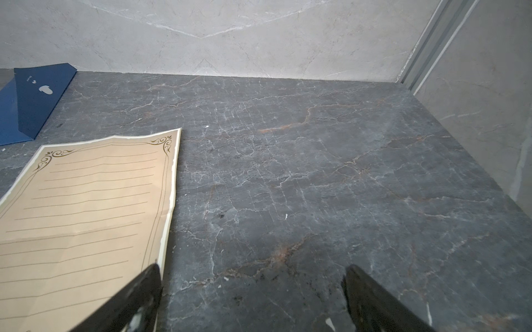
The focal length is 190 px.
To point the jaws dead-on at the navy envelope at (32, 95), how much should they move horizontally and vertically in the gripper's own frame in m?
left: 0.350, up: 0.050
Along the approach axis only, how far from the fingertips to the navy envelope at (32, 95) in m? Leave out the unit.
0.256
